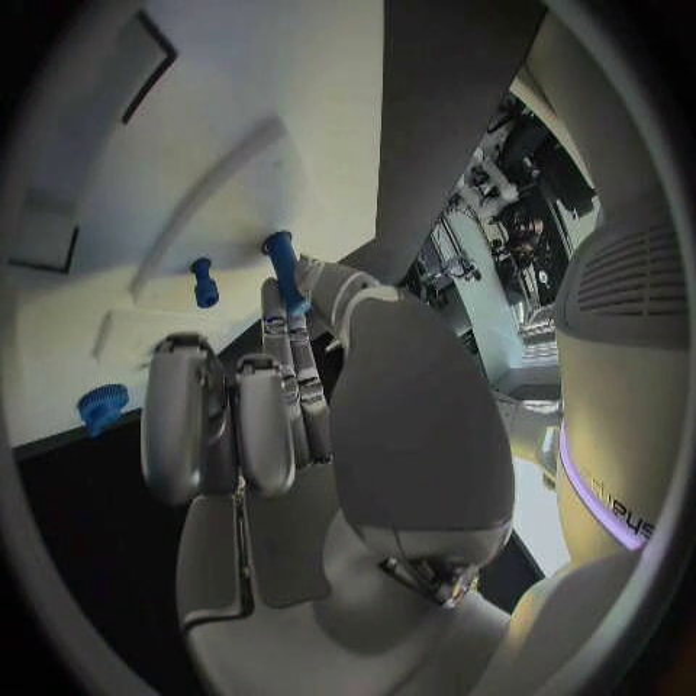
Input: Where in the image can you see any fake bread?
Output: Fake bread not visible.
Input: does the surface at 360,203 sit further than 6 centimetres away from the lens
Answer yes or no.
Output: Yes.
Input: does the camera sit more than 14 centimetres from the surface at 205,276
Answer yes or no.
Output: No.
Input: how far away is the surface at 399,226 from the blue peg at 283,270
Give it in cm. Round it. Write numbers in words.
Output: Eighteen centimetres.
